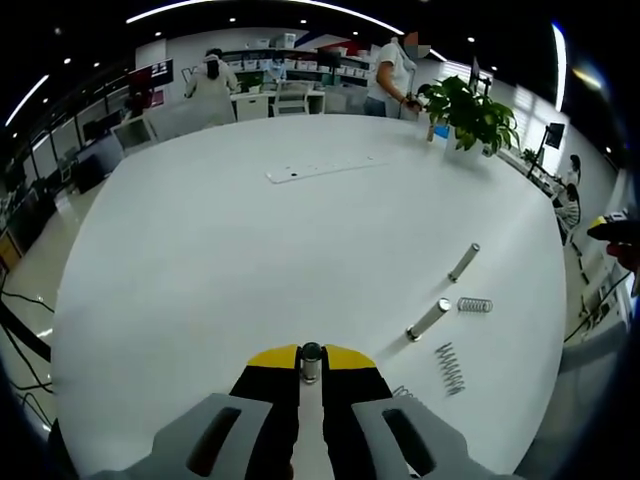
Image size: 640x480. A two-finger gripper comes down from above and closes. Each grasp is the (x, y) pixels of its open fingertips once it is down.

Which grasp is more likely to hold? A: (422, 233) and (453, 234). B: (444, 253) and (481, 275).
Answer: B

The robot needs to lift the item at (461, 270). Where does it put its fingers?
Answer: [[458, 254], [469, 274]]

